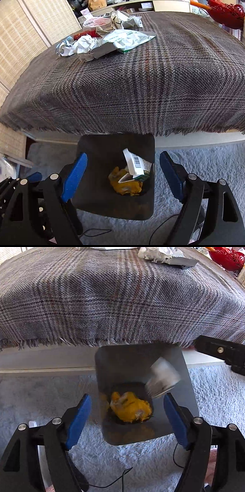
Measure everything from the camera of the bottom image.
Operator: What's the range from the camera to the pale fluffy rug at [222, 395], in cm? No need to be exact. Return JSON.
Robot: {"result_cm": 50}
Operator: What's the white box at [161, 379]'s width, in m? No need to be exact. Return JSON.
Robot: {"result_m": 0.05}
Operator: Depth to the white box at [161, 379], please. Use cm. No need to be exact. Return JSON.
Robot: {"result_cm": 25}
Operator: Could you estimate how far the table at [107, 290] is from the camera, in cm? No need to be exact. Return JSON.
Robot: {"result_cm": 15}
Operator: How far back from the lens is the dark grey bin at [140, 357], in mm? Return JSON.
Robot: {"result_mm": 261}
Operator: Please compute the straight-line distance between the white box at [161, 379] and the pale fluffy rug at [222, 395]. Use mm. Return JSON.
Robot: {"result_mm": 488}
